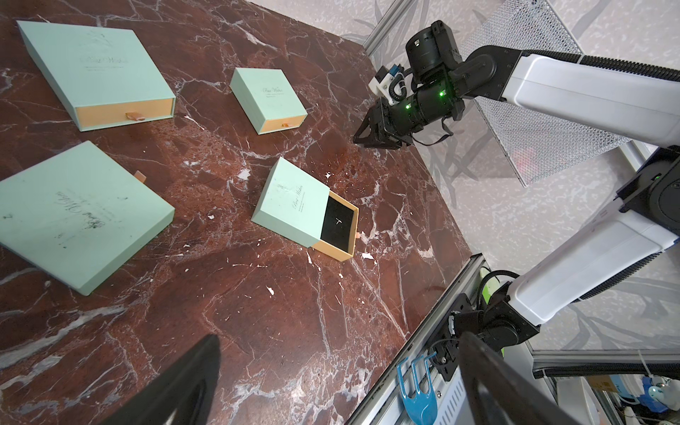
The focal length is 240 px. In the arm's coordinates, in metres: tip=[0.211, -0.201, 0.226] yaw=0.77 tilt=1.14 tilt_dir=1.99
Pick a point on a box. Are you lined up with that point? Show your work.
Box: at (263, 90)
Going straight down, the gripper lands at: (212, 361)
Error right in the picture ≈ -0.024 m, ignoring height (the point only appears right of the landing spot because of the viewpoint)
Error up in the picture ≈ 0.347 m
Picture right, in the arm's axes = (cos(yaw), sin(yaw)) = (cos(0.77), sin(0.77)) = (0.718, 0.696)
Picture up, in the arm's axes = (-sin(yaw), cos(yaw)) = (-0.696, 0.718)
Move = error right × picture right + error up × picture up = -0.024 × (0.718, 0.696) + 0.347 × (-0.696, 0.718) = (-0.259, 0.232) m
Goal = tip + move = (0.211, -0.201) + (-0.259, 0.232) = (-0.048, 0.031) m
Distance to move = √((-0.259)² + 0.232²) = 0.348 m
Lined up (within 0.02 m)? 0.348 ≥ 0.02, so no
